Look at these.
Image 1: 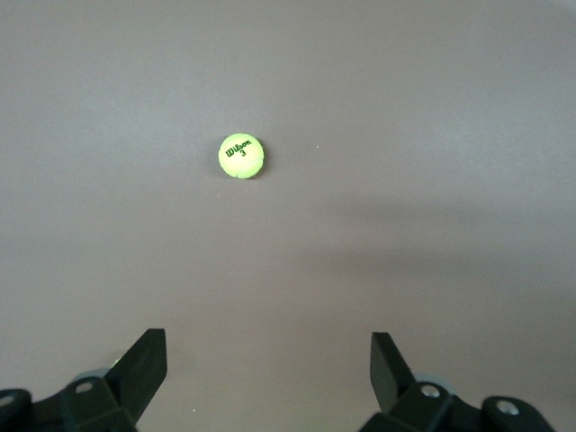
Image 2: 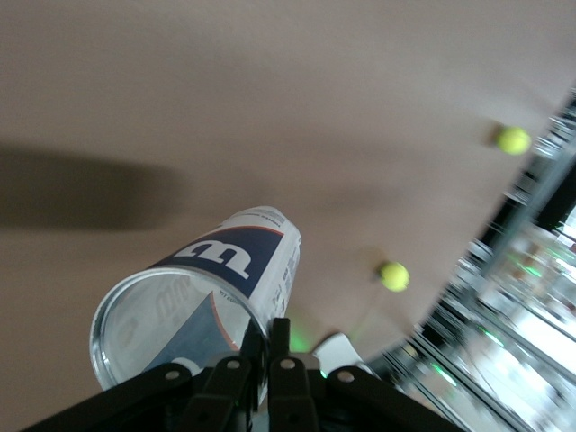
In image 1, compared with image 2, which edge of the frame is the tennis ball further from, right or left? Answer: right
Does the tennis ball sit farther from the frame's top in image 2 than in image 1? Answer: yes
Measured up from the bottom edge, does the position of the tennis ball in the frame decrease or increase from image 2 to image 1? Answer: increase
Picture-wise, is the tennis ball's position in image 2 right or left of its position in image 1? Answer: right
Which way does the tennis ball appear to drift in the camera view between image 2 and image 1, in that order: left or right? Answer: left
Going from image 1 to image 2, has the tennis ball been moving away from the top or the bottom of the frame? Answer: the top
